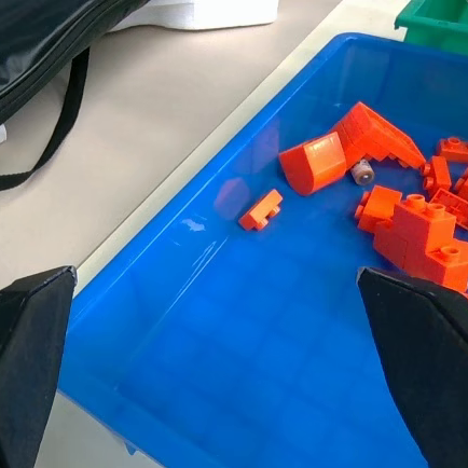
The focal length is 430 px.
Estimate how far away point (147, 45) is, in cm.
44.6
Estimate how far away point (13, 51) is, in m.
0.254
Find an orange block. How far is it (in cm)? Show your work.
Position in the image: (315, 164)
Edge pixels: (286, 177), (343, 154)
Apparent size = sqrt((343 - 286)**2 + (177 - 154)**2) = 61 px
Physical size ~ 3.8 cm
Distance = focal length * physical size / apparent size = 430 * 3.8 / 61 = 26.8 cm
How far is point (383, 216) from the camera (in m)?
0.251
